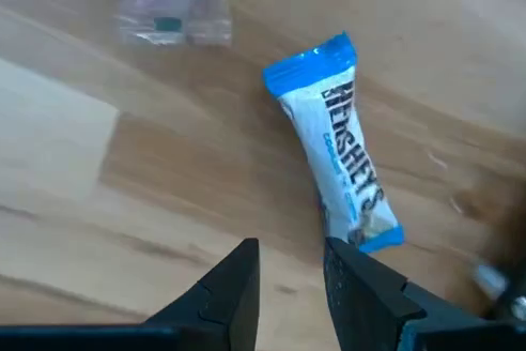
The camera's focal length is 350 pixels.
1. pointing line of jaws within 17 millimetres of the blue-and-white candy located at <347, 161>
[A] Yes
[B] No
B
2. Determine if the end effector, advanced 59 millimetres along its pointing direction, would still be short of the blue-and-white candy located at <347, 161>.
[A] Yes
[B] No
B
